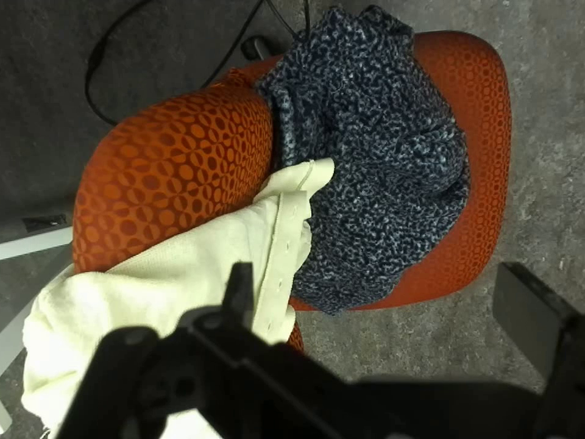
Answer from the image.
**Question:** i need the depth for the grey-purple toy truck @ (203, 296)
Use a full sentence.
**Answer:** I'd need a view that shows the grey-purple toy truck, and this one doesn't.

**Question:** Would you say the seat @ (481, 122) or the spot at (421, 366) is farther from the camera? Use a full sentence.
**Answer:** In terms of distance to the camera, between the seat @ (481, 122) and the spot at (421, 366) the larger belongs to the spot at (421, 366).

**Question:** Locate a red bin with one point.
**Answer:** I don't see the red bin anywhere in the frame.

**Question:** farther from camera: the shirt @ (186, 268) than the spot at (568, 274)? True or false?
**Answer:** False.

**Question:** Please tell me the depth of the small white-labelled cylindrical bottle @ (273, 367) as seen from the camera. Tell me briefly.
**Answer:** I can't see the small white-labelled cylindrical bottle here.

